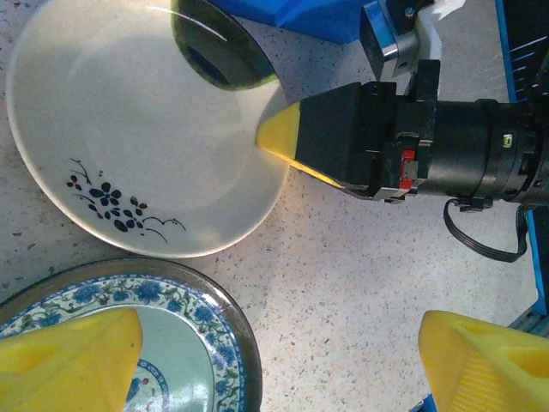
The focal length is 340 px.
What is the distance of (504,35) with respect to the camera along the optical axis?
58.9 centimetres

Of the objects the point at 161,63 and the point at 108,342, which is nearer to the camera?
the point at 108,342

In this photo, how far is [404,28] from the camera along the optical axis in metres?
0.197

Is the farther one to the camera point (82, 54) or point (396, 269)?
point (396, 269)

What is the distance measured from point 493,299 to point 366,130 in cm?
38.2

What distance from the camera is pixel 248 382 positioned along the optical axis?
0.194 metres

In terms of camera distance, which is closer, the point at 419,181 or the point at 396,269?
the point at 419,181

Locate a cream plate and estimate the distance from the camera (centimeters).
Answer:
(146, 120), 18.6 centimeters

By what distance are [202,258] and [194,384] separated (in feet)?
0.228

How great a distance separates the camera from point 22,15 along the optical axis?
6.16 inches

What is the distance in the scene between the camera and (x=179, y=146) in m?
0.197

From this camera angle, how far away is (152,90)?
0.623 ft

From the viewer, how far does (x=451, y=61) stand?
1.412 feet

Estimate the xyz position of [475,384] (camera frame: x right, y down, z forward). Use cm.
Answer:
(4.1, 3.7, 6.8)

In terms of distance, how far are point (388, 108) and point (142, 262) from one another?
154mm

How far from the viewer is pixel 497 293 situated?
447 mm

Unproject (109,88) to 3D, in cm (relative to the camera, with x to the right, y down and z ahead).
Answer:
(-8.8, -6.2, 17.6)

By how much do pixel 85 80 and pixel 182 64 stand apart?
0.057m
